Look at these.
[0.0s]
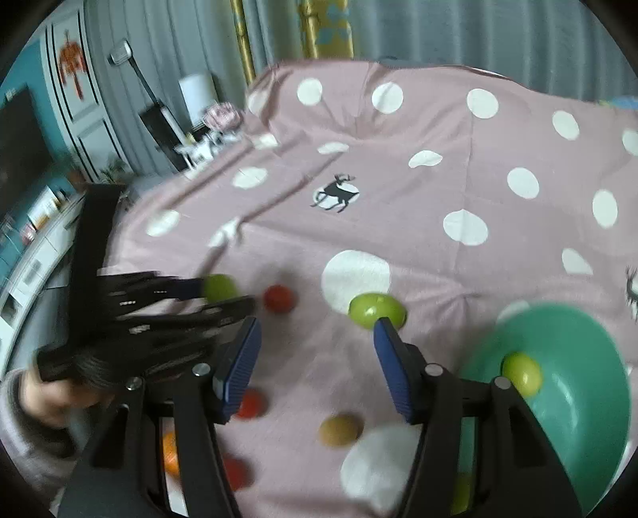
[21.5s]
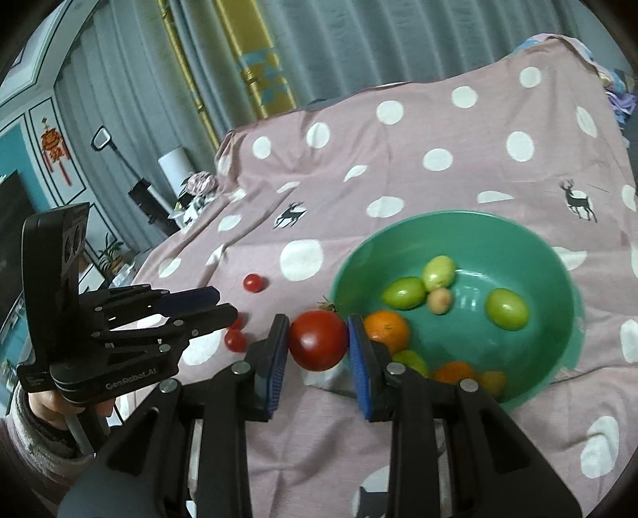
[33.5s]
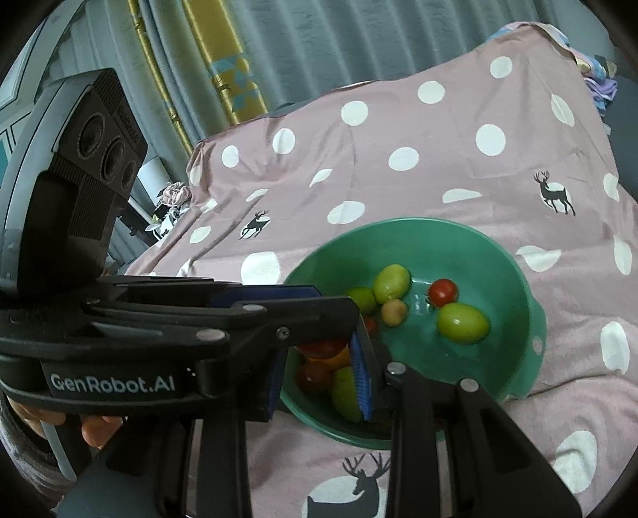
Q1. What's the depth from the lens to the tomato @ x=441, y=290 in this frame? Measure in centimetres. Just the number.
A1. 21.8

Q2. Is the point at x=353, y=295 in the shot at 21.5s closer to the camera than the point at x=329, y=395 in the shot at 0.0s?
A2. no

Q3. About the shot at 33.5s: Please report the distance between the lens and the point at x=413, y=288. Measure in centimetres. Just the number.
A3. 25.1

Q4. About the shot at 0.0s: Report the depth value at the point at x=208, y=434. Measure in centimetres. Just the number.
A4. 4.8

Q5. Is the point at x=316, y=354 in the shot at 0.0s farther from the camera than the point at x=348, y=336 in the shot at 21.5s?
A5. yes

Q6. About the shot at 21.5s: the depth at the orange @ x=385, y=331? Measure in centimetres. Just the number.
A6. 19.4

